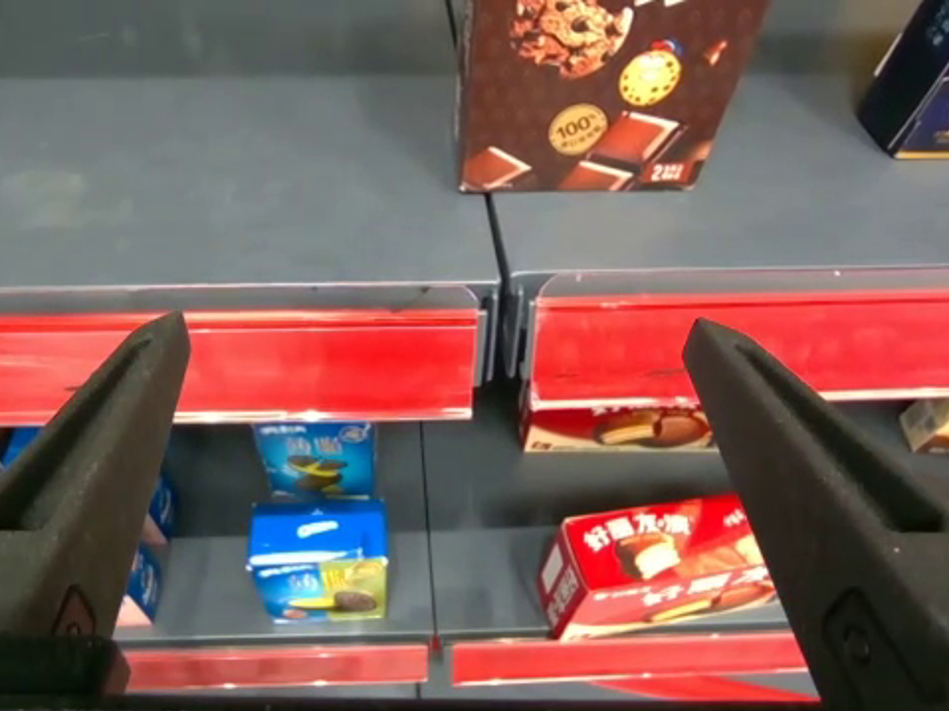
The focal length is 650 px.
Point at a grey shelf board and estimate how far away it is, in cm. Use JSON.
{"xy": [88, 147], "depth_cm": 26.5}
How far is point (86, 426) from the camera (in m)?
0.09
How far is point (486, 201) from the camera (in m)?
0.24
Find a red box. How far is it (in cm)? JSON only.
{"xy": [650, 565], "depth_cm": 47.8}
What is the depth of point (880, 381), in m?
0.24
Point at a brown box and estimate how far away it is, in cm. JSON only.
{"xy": [599, 78], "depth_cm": 21.0}
